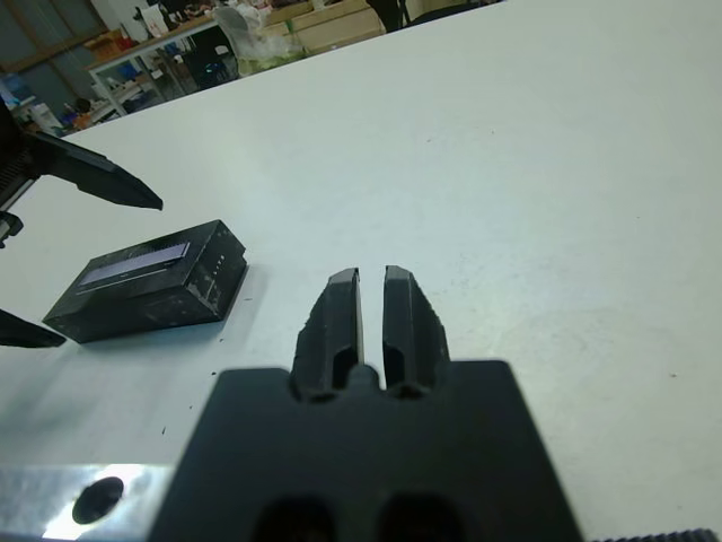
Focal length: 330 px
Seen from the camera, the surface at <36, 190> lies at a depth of 20.0 in.
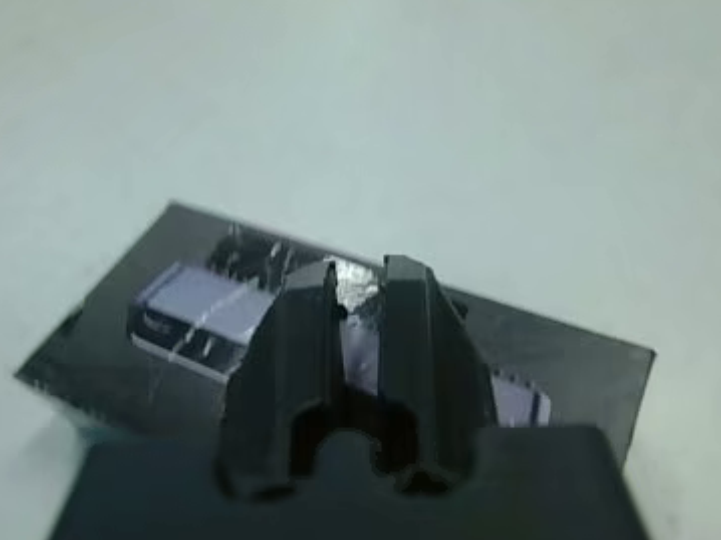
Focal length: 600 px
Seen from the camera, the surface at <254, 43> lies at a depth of 9.8 in.
